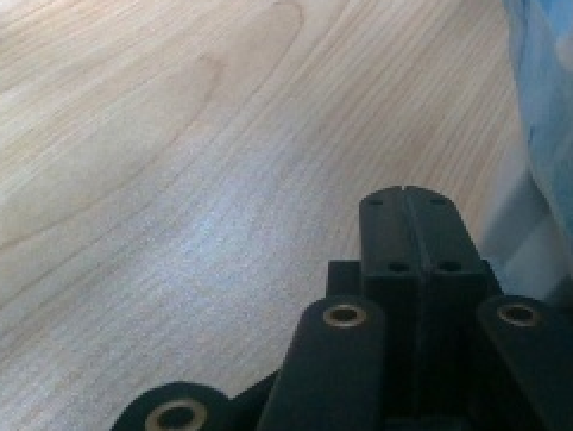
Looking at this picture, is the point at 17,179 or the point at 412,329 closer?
the point at 412,329

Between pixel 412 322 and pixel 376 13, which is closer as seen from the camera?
pixel 412 322

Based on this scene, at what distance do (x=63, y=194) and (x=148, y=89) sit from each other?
40 millimetres

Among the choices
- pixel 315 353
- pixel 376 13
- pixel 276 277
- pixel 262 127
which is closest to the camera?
pixel 315 353

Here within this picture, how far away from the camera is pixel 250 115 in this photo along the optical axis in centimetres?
14.9

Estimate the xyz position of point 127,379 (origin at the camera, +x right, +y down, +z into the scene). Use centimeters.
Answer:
(-3.1, 3.2, 10.6)

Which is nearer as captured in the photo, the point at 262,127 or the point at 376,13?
the point at 262,127

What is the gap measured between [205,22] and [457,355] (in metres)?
0.135

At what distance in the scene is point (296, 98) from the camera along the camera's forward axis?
0.509 feet

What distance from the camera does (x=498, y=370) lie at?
6.1 cm

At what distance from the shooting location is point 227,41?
0.546 feet

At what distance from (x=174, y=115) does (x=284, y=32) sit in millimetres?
51

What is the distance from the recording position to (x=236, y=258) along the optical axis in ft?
0.403

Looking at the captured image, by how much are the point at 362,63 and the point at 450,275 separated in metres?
0.110

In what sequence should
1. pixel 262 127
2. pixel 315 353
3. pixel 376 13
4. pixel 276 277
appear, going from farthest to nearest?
pixel 376 13, pixel 262 127, pixel 276 277, pixel 315 353

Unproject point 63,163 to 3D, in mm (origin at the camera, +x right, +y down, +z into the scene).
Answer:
(-54, -13, 134)

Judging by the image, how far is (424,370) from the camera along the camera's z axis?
0.079 metres

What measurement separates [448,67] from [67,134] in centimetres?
11.9

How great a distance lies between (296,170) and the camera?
0.457ft

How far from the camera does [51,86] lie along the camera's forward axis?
0.485 feet

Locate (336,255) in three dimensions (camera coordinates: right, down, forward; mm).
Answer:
(12, 10, 125)

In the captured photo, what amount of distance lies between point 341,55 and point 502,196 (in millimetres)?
76

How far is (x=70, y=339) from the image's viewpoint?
0.359 ft
